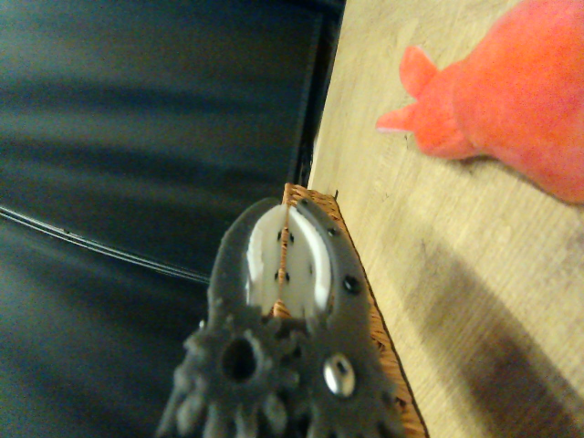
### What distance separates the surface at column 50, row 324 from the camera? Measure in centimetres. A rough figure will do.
Maybe 70 cm.

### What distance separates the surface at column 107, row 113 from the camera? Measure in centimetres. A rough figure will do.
Maybe 76 cm.

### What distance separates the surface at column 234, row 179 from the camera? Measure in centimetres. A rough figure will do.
Maybe 81 cm.

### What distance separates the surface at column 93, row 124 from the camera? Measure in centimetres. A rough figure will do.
Maybe 77 cm.

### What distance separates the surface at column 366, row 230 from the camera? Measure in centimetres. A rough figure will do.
Maybe 27 cm.

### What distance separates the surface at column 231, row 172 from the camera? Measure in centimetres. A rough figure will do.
Maybe 81 cm.

